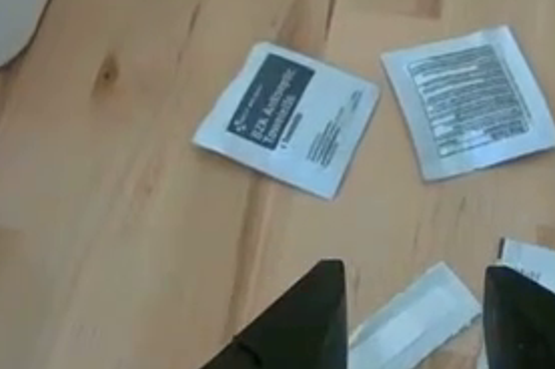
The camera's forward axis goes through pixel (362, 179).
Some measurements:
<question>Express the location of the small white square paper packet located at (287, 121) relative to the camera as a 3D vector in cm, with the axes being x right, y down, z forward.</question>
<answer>(-2.8, -2.1, 24.3)</answer>
